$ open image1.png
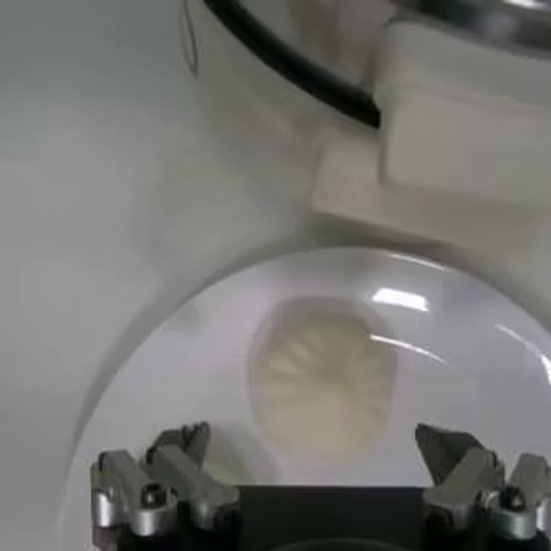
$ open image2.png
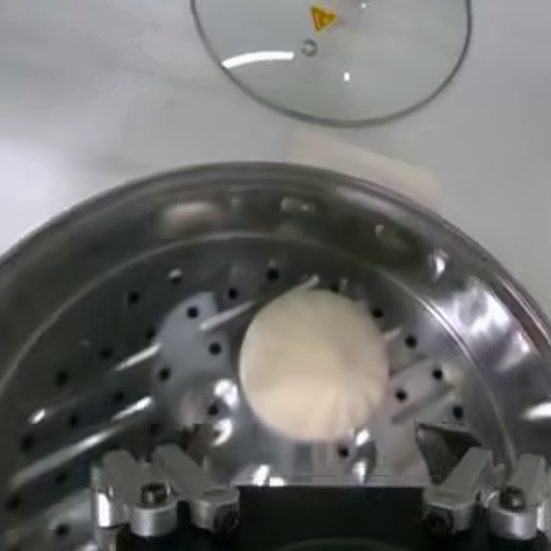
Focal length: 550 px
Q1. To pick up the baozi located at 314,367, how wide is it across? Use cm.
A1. 7.4 centimetres

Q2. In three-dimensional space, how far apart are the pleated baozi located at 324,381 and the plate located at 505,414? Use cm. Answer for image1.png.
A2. 10.8 centimetres

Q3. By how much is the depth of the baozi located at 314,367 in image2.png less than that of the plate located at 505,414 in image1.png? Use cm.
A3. 7.3 centimetres

